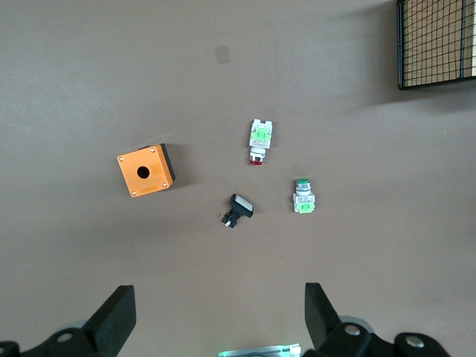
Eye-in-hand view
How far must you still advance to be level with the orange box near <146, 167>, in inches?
13.7 inches
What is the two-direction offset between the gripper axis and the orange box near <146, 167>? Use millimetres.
156 millimetres to the left, 57 millimetres up
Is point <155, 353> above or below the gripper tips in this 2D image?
below
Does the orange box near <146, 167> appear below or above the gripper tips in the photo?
above
